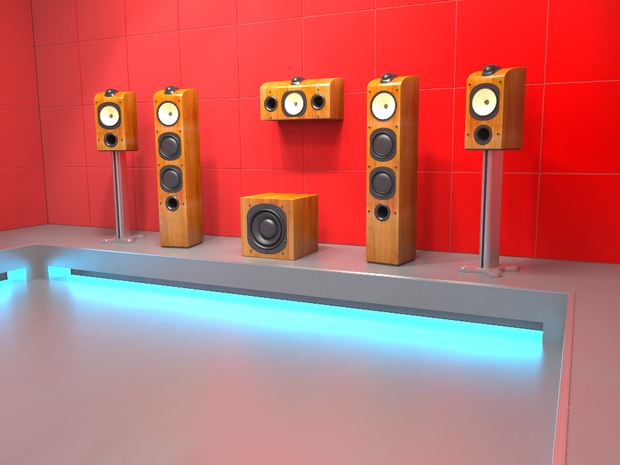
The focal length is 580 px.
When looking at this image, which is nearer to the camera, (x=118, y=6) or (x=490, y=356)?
(x=490, y=356)

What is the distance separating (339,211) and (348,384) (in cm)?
179

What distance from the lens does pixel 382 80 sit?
122 inches

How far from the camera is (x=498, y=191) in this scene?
3.00 meters

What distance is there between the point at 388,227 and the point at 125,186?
199cm

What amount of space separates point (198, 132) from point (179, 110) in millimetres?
261

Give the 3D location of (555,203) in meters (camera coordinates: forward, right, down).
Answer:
(3.30, 1.40, -0.17)

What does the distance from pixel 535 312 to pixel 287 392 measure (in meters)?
1.26

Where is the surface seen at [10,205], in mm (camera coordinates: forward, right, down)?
(4729, -2454, -219)

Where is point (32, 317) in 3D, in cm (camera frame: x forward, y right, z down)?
(316, -152, 46)

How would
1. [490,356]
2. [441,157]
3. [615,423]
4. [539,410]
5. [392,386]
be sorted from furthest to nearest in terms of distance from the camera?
[441,157] → [490,356] → [392,386] → [539,410] → [615,423]

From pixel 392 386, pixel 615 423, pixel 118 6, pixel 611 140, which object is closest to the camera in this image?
pixel 615 423

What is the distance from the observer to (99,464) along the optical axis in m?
1.69

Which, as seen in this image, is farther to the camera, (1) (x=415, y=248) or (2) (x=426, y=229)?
(2) (x=426, y=229)

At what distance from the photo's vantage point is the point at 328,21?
3.72m

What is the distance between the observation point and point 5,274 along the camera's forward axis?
4.05m

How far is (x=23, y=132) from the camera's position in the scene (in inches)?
189

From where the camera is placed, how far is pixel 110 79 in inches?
179

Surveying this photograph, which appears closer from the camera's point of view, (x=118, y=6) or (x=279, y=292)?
(x=279, y=292)

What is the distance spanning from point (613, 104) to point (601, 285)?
1.04 m

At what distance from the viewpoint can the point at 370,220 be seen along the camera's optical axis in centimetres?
325

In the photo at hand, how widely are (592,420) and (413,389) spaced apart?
0.84m

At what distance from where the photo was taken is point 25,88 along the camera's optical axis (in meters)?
4.79
